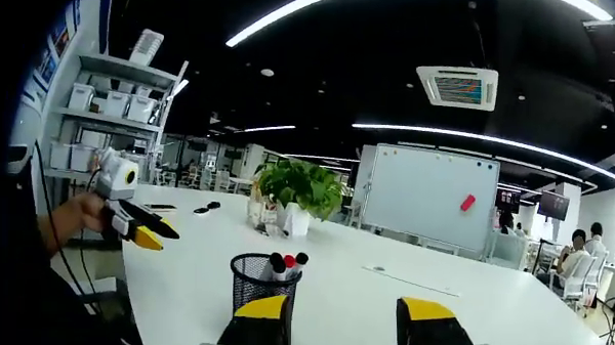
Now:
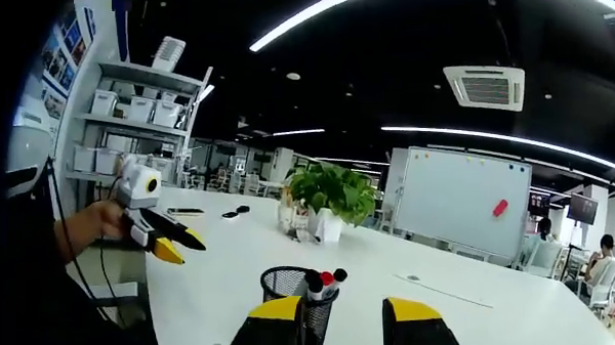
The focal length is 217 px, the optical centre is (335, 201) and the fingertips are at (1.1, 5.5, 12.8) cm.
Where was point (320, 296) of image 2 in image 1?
[284, 277]
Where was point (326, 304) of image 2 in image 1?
[290, 285]
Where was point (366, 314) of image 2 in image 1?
[334, 302]
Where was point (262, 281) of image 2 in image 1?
[232, 265]
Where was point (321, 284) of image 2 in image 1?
[284, 266]
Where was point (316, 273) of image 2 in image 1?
[279, 256]
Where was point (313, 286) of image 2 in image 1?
[276, 267]
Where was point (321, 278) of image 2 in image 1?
[284, 260]
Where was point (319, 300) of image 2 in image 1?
[283, 280]
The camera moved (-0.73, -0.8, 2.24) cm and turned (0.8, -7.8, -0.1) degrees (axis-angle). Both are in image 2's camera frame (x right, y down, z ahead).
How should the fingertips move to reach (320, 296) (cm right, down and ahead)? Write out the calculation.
In image 1: (284, 277)
Lens distortion: too large to triangulate
Depth ≈ 19.4 cm
Right of the camera ≈ -1.5 cm
Down from the camera ≈ 9.2 cm
Offset = (right, down, depth) - fingertips = (-1.5, 9.2, 19.4) - (1.1, 5.5, 12.8) = (-2.6, 3.7, 6.6) cm
Between the fingers? no
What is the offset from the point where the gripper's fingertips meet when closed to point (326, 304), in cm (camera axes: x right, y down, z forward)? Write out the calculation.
In image 1: (290, 285)
Lens distortion: too large to triangulate
Depth ≈ 19.8 cm
Right of the camera ≈ -0.9 cm
Down from the camera ≈ 10.3 cm
Offset = (right, down, depth) - fingertips = (-0.9, 10.3, 19.8) - (1.1, 5.5, 12.8) = (-2.0, 4.8, 7.0) cm
Between the fingers? no
